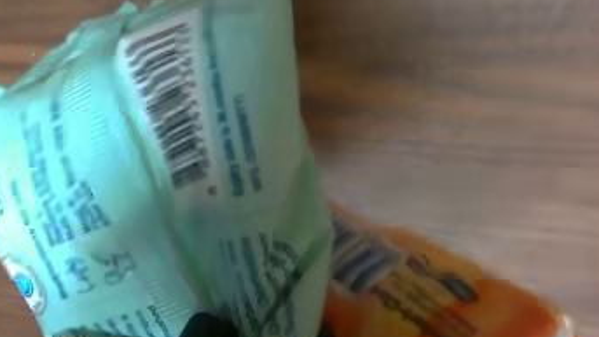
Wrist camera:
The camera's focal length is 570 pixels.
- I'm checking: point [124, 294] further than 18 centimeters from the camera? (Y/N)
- N.
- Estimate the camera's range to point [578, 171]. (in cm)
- About 18.0 centimeters.
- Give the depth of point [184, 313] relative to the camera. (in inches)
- About 3.6 inches.
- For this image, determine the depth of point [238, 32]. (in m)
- About 0.086 meters.
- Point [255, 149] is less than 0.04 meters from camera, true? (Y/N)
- N.
